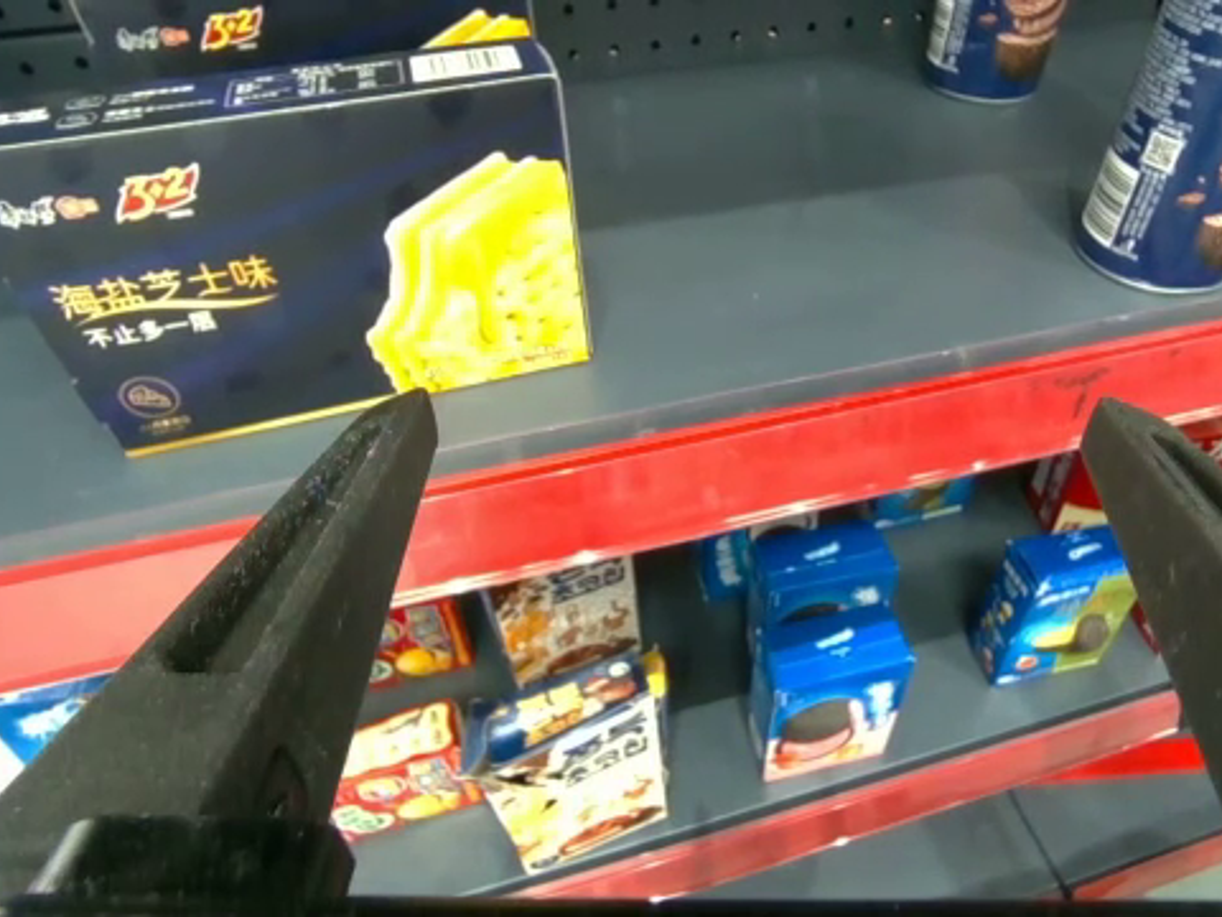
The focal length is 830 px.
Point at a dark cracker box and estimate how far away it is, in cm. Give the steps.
Pixel: (263, 243)
Edges: (236, 74), (276, 424)
Size in the image = √((276 - 236)² + (424 - 74)²) = 352 px
True size ≈ 10.6 cm
Depth = focal length × true size / size in the image = 830 × 10.6 / 352 = 25.0 cm
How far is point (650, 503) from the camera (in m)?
0.286
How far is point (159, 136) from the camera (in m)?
0.211
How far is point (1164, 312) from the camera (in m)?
0.333
